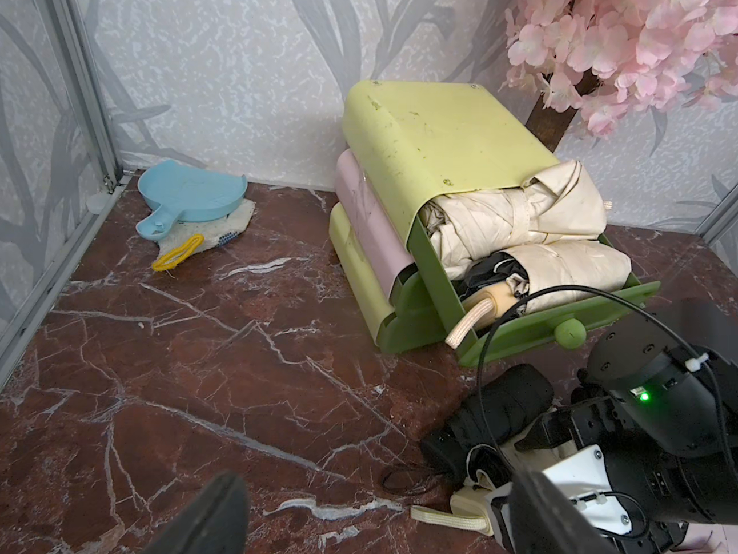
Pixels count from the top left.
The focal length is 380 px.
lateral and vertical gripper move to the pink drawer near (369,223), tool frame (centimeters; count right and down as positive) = -0.9, 5.7
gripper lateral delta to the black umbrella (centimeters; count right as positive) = 13.1
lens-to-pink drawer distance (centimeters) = 42.4
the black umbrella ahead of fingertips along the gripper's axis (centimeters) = 23.7
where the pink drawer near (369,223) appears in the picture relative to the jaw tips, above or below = above
